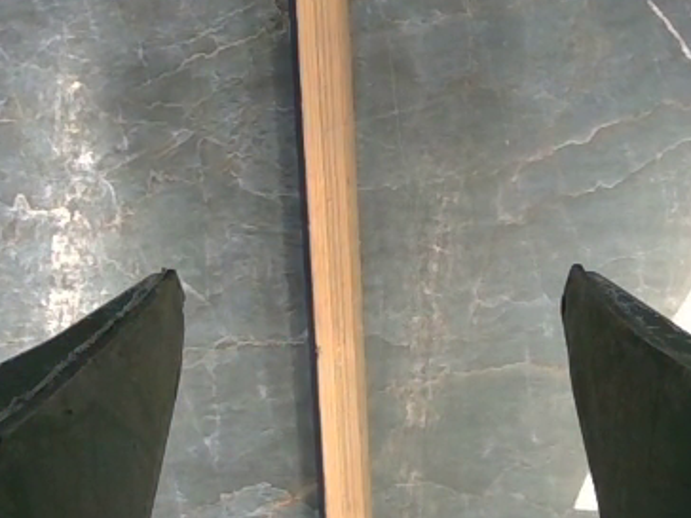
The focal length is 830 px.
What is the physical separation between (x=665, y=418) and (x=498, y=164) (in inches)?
8.82

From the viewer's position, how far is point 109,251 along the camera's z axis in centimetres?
29.2

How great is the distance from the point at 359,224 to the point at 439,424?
0.296ft

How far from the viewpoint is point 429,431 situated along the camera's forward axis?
0.34 meters

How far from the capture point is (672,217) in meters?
0.34

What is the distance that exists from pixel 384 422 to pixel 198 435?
72mm

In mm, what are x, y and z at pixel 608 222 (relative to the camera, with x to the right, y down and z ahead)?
(107, -15, 330)

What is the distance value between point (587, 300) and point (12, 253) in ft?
0.71

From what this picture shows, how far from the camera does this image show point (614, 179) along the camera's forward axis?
325 mm

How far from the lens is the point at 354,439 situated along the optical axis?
0.32 m

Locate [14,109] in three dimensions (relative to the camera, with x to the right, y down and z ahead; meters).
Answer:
(-0.109, -0.050, 0.274)

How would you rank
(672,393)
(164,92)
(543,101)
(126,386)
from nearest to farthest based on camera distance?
(672,393) < (126,386) < (164,92) < (543,101)

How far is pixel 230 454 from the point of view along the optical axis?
321mm

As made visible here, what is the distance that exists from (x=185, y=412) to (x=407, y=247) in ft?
0.34

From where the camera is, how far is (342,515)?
329 millimetres

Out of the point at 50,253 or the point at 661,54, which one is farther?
the point at 661,54

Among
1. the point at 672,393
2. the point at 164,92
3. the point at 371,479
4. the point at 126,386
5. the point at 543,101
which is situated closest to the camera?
the point at 672,393

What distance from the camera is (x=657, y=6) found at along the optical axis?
0.31 m

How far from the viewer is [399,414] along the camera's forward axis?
33.2cm

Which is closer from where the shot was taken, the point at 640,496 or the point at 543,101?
the point at 640,496

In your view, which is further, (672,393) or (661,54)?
(661,54)

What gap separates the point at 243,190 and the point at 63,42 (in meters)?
0.08

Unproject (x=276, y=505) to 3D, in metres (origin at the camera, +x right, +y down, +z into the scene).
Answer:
(-0.026, 0.095, 0.330)
